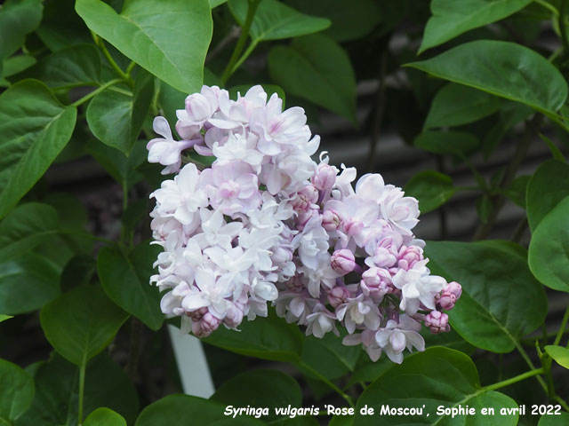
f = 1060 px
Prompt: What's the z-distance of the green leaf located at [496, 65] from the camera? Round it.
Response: approximately 0.45 meters

